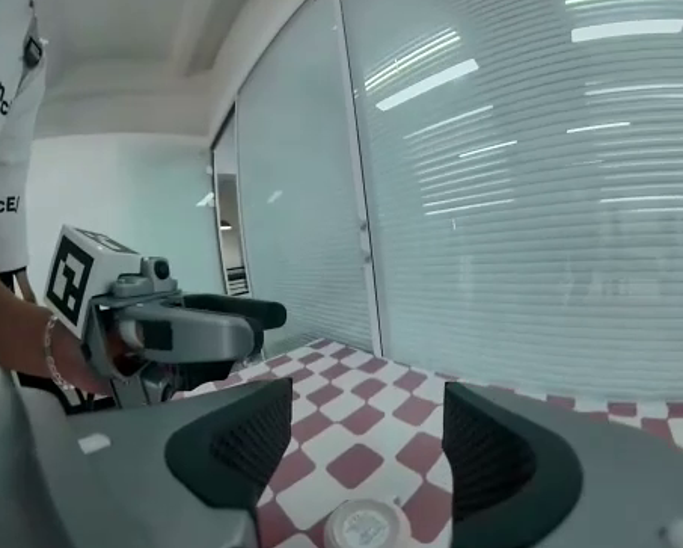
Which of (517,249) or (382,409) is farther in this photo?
(382,409)

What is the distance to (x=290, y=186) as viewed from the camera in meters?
1.078

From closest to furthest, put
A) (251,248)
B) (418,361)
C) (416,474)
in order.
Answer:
(416,474) → (418,361) → (251,248)

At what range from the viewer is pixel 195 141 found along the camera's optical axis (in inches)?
92.85

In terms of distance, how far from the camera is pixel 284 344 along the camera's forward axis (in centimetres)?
135.9

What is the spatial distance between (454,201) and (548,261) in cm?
26.3

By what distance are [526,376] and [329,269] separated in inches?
29.98

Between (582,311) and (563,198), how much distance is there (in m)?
0.244

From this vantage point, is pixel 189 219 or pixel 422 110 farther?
pixel 189 219

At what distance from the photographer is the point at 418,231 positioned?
0.604 metres

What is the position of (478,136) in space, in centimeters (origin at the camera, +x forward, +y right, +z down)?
(43.7, 31.7, -33.1)

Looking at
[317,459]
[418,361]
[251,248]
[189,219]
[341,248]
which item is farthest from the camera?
[189,219]

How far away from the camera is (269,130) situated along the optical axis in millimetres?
1194

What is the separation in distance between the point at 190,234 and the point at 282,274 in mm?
1892

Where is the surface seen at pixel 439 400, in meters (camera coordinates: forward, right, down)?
(0.500, 0.241, 0.323)

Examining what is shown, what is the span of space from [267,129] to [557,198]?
1418 mm

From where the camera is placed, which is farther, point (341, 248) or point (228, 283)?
point (228, 283)

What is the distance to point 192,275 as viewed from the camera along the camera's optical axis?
2.463 meters

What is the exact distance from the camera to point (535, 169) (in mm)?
359

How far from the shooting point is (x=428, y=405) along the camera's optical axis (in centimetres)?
49.4

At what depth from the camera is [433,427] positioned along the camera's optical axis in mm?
418

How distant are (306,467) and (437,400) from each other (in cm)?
34.5

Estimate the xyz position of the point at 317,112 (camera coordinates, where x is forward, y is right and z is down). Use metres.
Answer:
(0.850, -0.115, -0.674)
